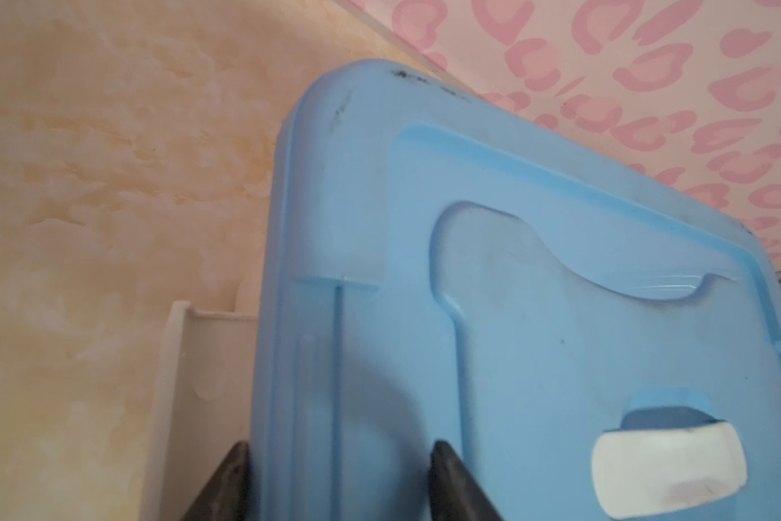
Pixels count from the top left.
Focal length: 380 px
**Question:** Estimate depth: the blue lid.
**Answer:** about 12.7 centimeters

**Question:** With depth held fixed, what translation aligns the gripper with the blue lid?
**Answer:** right 6.0 centimeters; up 1.5 centimeters

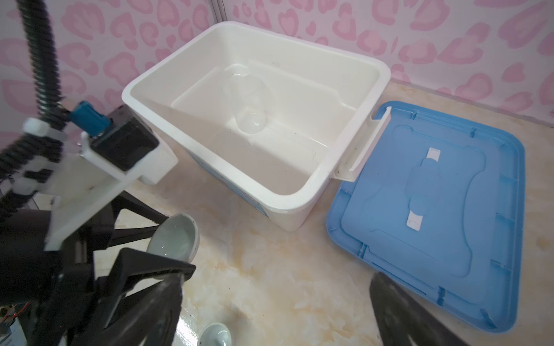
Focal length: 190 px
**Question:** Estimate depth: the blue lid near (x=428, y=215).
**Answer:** about 31.1 centimeters

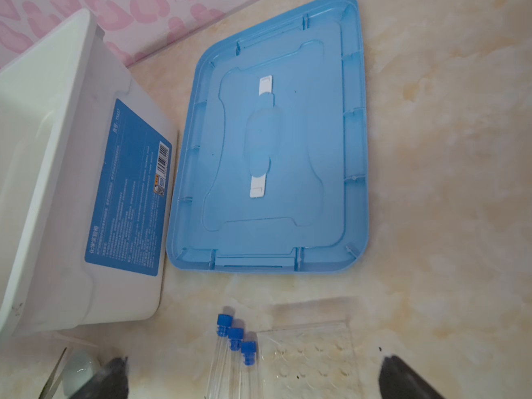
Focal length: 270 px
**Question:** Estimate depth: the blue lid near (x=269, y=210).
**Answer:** about 31.2 centimeters

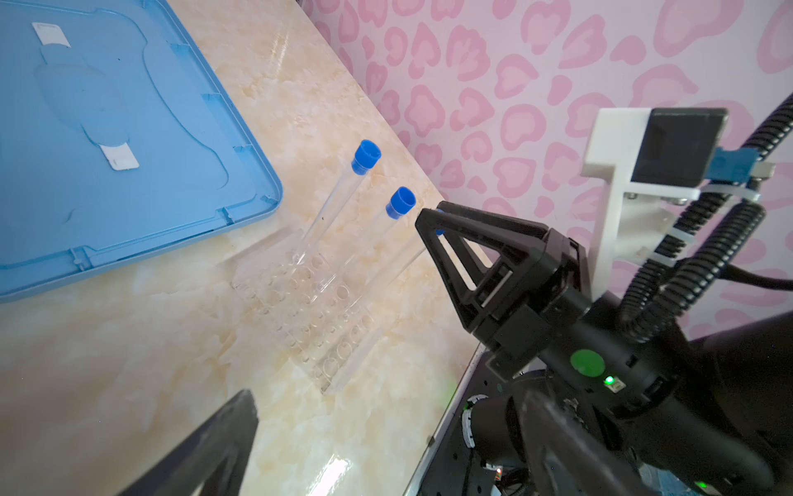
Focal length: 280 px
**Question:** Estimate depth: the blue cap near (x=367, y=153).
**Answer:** about 19.1 centimeters

